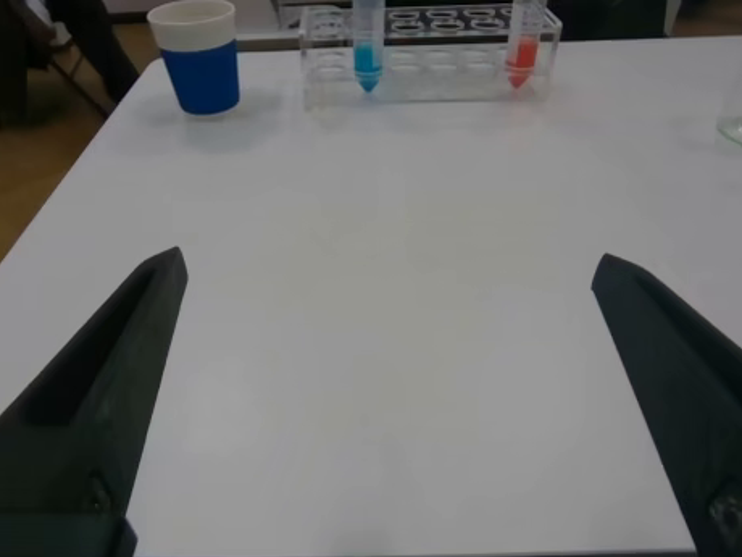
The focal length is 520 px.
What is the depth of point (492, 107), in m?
0.505
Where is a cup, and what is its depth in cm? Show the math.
Location: (194, 23)
Opposite edges: (162, 59), (237, 55)
Size in pixels = √((237 - 162)² + (59 - 55)²) = 75 px
Real size ≈ 6.5 cm
Distance = focal length · real size / size in pixels = 520 · 6.5 / 75 = 45.1 cm
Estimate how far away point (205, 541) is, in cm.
21.9
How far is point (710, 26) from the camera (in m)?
2.727
